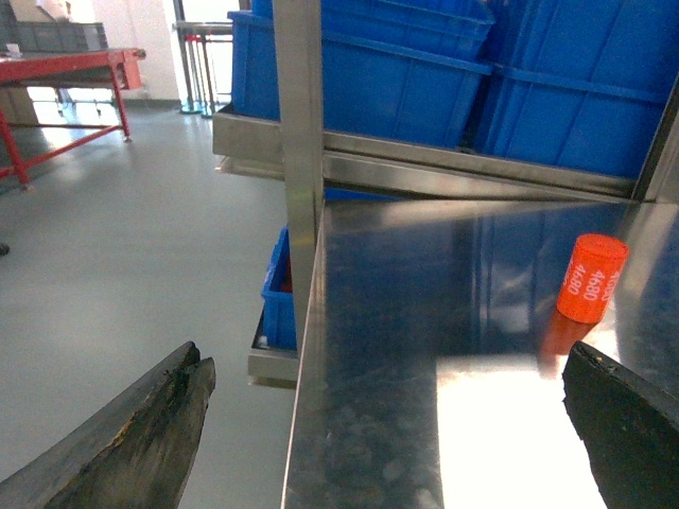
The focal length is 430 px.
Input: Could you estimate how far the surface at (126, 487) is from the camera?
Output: About 7.0 cm from the camera.
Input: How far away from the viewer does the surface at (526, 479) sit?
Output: It's about 29.4 cm away.
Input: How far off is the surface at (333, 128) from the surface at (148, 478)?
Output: ~80.1 cm
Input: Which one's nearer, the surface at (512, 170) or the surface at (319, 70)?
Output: The surface at (319, 70), by the look of it.
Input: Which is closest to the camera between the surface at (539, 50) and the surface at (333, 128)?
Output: Pretty sure it's the surface at (539, 50).
